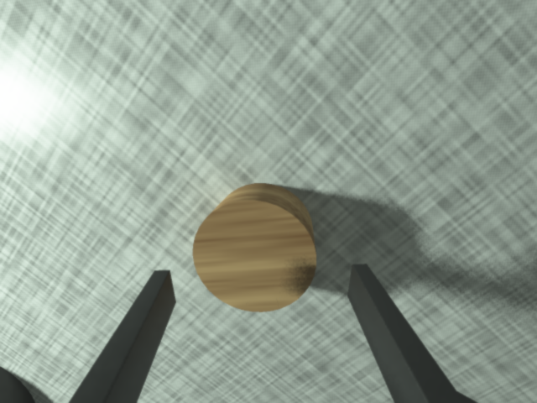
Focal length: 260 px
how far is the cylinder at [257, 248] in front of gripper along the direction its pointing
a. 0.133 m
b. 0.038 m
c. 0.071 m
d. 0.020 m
d.
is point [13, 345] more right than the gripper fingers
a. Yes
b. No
b.
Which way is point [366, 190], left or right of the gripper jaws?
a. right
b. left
a.
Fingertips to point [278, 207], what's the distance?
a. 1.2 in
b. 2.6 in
a.
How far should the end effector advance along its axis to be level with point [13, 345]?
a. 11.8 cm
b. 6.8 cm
b.
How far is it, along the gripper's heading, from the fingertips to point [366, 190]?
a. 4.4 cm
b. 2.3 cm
a.
